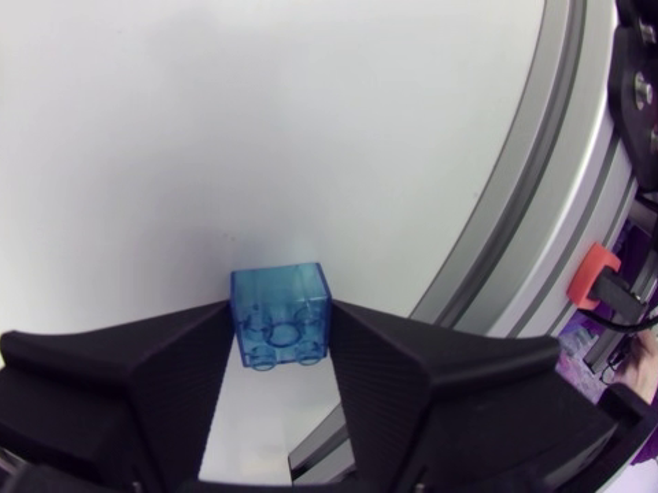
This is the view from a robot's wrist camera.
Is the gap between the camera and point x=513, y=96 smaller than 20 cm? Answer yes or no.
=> yes
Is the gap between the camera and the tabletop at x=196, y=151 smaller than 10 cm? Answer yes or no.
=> yes
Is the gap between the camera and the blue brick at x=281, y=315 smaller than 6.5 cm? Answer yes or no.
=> no
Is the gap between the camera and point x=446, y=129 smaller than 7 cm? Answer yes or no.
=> no
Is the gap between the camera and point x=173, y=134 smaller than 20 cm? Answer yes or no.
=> yes
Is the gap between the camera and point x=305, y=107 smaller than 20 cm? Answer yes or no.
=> yes
